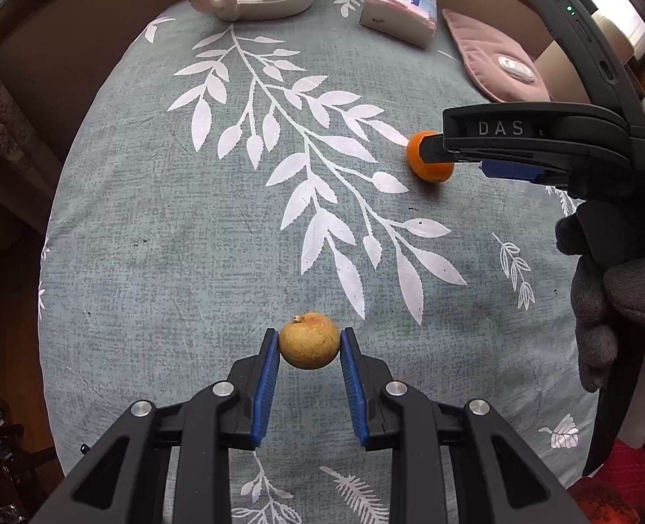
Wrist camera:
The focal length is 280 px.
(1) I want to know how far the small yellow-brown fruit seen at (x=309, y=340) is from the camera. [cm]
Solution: 10.8 centimeters.
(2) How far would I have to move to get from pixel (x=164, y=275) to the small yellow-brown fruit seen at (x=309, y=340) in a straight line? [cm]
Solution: 10.9 centimeters.
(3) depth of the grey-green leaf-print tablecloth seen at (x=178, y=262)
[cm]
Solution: 16.0 centimeters.
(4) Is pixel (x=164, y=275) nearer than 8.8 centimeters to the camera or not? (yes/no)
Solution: No.
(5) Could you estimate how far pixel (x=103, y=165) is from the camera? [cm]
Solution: 16.0 centimeters.
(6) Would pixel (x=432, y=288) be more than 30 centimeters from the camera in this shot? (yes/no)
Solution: No.
